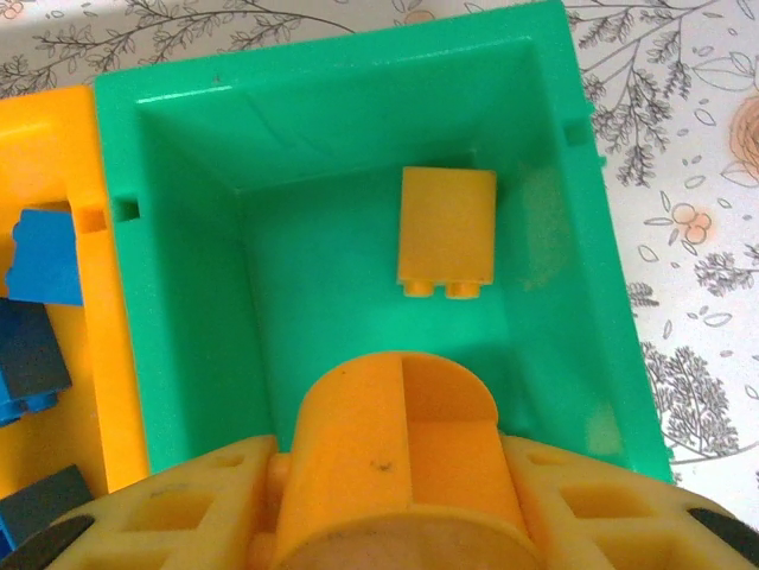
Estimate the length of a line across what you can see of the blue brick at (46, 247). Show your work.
Actual span ≈ 3.1 cm
Edge pixels: (43, 302), (49, 211)
Apparent span = sqrt((49 - 43)^2 + (302 - 211)^2) = 91 px
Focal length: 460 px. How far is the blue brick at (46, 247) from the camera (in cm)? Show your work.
Distance = focal length * actual span / apparent span = 460 * 3.1 / 91 = 15.7 cm
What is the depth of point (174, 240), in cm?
12.1
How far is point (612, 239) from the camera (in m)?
0.112
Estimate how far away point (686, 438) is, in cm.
18.5
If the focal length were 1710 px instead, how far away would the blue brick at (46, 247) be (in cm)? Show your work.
Distance = focal length * actual span / apparent span = 1710 * 3.1 / 91 = 58.3 cm
